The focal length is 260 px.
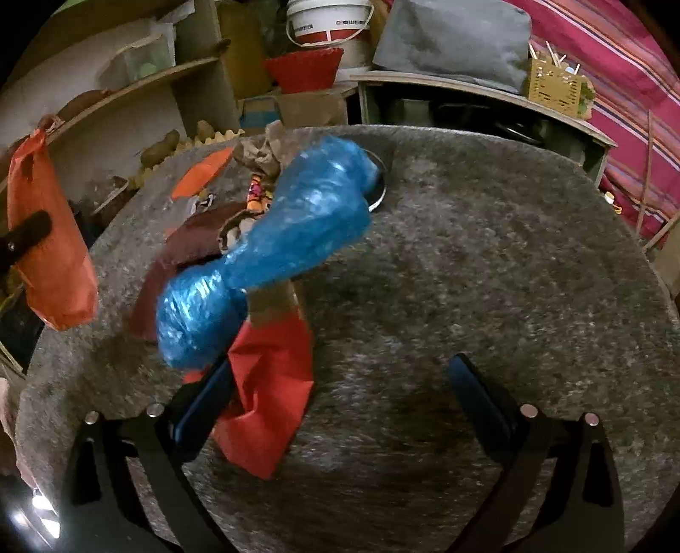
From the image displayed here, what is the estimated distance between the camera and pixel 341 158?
7.8 cm

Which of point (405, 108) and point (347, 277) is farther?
point (405, 108)

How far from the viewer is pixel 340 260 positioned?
0.573 feet

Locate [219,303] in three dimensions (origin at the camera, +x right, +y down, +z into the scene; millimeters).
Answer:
(-46, 9, 91)

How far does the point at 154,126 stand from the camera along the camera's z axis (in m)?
0.58

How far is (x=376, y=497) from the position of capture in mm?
81

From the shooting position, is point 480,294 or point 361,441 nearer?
point 361,441

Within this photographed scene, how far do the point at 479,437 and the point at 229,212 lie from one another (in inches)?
8.02

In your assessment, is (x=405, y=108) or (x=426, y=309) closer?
(x=426, y=309)

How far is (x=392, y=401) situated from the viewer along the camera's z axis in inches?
4.38

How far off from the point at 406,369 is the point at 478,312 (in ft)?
0.18

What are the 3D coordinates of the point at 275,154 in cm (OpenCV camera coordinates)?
(-4.6, -8.8, 16.5)

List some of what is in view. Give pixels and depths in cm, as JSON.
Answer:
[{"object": "blue bag", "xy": [273, 243], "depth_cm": 7.6}]

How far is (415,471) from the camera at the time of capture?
8.7 centimetres

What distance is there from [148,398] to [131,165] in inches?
32.28

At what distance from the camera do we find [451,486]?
0.259 feet

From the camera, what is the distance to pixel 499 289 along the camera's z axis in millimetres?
144

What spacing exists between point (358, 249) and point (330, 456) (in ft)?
0.43
